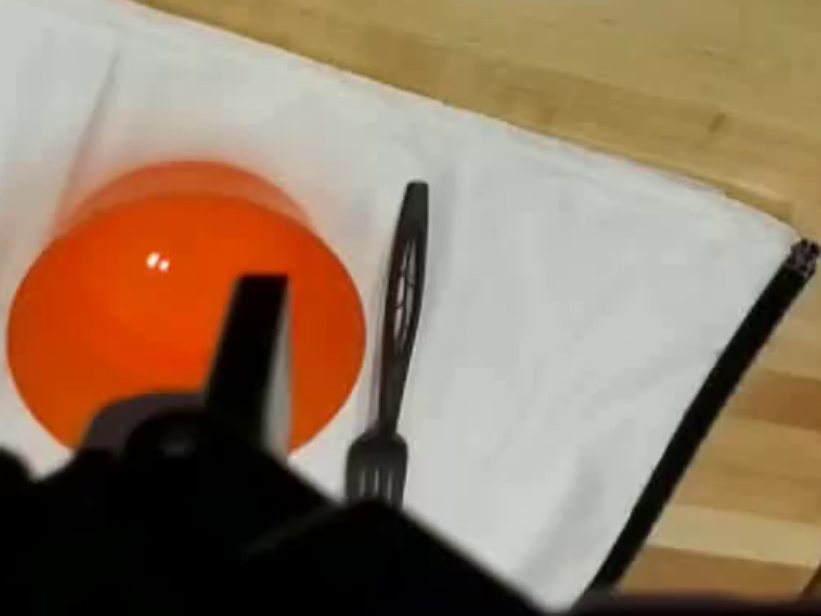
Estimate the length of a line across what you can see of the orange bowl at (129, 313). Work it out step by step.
True size ≈ 11.8 cm
Edge pixels: (12, 302), (362, 304)
Size in pixels = √((362 − 12)² + (304 − 302)²) = 350 px
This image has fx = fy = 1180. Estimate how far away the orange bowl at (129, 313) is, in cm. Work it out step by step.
Distance from the camera = focal length × true size / size in pixels = 1180 × 11.8 / 350 = 39.8 cm
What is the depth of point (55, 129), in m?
0.40
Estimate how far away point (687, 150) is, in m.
0.43
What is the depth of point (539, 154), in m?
0.42
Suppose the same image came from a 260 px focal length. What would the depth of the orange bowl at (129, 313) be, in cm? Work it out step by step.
Distance from the camera = focal length × true size / size in pixels = 260 × 11.8 / 350 = 8.8 cm
